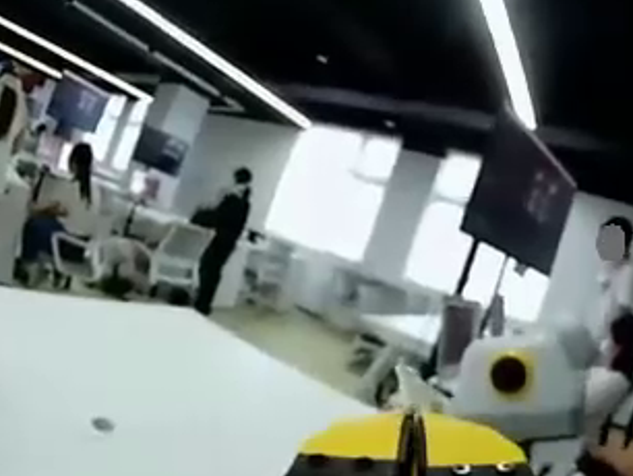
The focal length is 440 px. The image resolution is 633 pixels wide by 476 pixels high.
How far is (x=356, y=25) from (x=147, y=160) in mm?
2136

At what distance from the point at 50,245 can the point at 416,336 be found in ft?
7.89

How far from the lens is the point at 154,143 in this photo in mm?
3704

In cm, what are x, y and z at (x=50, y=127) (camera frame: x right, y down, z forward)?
(-216.2, -80.0, 293.6)

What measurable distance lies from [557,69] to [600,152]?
1228 millimetres

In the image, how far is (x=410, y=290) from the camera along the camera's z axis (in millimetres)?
4848

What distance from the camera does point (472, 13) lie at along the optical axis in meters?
2.49

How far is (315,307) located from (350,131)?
7.724 ft

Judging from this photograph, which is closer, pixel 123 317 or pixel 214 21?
pixel 123 317

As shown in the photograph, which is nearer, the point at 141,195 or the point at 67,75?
the point at 67,75

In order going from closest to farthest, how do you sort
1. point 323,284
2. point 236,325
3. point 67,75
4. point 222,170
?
point 67,75 → point 236,325 → point 323,284 → point 222,170

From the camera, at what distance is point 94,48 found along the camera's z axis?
5.71 metres

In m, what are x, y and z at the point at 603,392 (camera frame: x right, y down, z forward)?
(1.175, 0.692, 1.494)

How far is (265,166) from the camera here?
6032 mm

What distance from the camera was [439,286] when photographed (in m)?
4.74

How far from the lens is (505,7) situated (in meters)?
1.85

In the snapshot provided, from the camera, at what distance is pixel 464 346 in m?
1.22

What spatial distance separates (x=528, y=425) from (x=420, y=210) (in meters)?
5.02

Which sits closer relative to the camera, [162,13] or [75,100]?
[75,100]

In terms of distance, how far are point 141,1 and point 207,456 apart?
4.10m

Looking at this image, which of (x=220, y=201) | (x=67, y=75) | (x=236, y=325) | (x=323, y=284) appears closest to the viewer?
(x=67, y=75)

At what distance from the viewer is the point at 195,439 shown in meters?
0.68

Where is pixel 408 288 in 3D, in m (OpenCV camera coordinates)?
(1.032, 0.582, 4.879)
